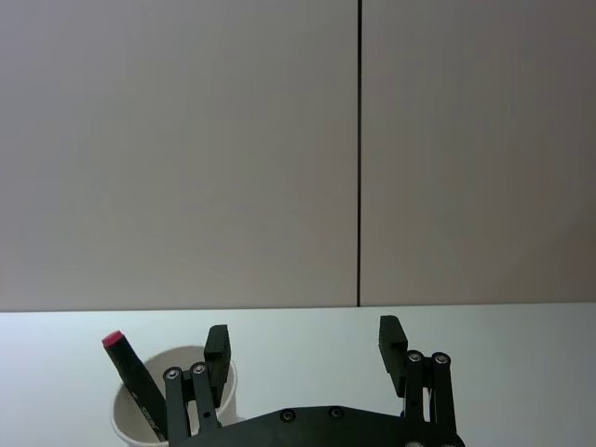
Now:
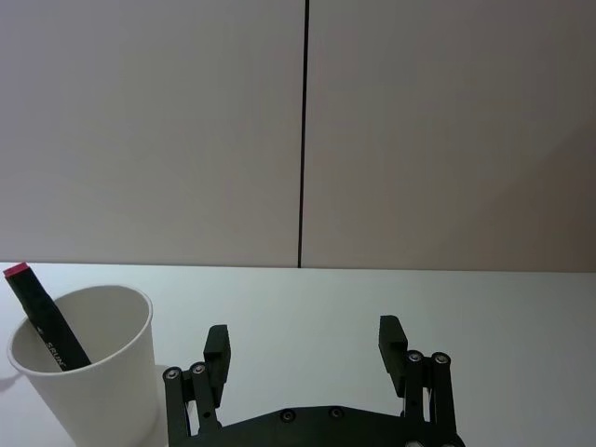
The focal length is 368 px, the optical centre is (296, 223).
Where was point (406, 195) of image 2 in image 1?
[465, 229]
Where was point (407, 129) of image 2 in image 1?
[463, 166]
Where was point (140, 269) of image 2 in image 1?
[202, 314]
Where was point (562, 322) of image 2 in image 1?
out of view
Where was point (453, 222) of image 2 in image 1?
[516, 253]
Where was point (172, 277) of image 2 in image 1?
[235, 322]
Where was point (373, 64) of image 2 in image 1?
[426, 106]
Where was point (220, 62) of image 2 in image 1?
[276, 117]
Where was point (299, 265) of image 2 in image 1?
[358, 304]
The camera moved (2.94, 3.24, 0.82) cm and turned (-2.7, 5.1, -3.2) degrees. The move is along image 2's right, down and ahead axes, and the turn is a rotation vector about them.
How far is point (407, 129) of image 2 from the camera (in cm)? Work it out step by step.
Same point in image 1: (463, 166)
Lens distortion: small
With the camera's turn undone = (463, 166) rotated by (2.7, -5.1, 3.2) degrees = (429, 159)
Shift in y = 159 - 129 = 30 px
Pixels from centre = 159 - 223 = -64 px
Depth = (focal length * move down - pixels from centre * move ahead) / shift = (368 * 3.24 - (-64) * 0.82) / 30 = (1192.32 - (-52.48)) / 30 = 1244.8 / 30 = 41.5 cm
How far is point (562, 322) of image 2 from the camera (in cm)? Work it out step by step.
Same point in image 1: out of view, so can't triangulate
Estimated depth ≈ 43.3 cm
